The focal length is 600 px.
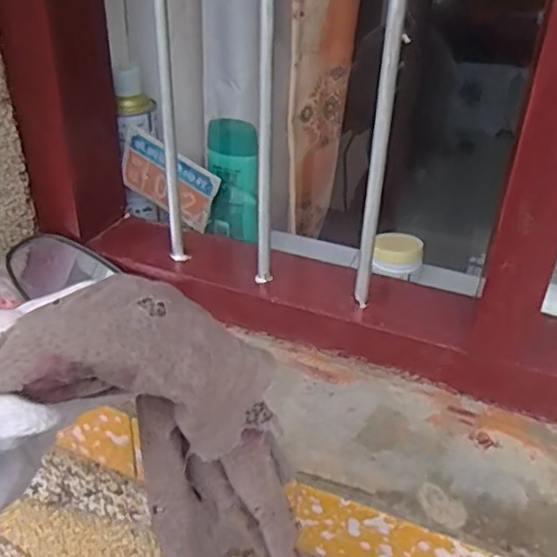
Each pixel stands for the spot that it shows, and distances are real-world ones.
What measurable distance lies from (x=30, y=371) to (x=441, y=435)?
364 millimetres

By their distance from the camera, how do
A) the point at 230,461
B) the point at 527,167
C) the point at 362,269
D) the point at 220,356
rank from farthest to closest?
the point at 362,269 → the point at 527,167 → the point at 230,461 → the point at 220,356

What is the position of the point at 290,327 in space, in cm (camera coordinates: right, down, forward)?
(1.1, 4.7, 58.0)

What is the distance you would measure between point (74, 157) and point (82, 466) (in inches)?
14.06

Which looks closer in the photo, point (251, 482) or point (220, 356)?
point (220, 356)

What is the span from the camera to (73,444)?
55.9 cm

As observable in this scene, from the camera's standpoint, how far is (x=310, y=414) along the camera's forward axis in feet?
1.70

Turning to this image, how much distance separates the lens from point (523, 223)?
17.16 inches

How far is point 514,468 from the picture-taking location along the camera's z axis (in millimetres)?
478

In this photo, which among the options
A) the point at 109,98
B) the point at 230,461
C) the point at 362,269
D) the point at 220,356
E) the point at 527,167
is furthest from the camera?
the point at 109,98

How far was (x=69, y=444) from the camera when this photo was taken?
1.833 feet

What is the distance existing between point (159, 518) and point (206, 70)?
1.785 feet

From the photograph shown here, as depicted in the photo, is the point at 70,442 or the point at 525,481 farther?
the point at 70,442

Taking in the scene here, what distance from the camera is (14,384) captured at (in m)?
0.23

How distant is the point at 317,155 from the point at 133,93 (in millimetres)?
267

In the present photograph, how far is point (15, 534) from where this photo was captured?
88.2 cm

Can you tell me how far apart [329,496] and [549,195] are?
274 millimetres

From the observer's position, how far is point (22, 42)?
546mm

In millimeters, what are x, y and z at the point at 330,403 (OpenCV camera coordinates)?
(45, 107, 527)

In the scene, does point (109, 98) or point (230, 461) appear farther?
point (109, 98)

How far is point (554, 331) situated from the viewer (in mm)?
550

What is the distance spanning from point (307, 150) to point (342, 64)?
0.387ft

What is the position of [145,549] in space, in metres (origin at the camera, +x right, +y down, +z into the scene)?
(-0.163, 0.328, 0.745)
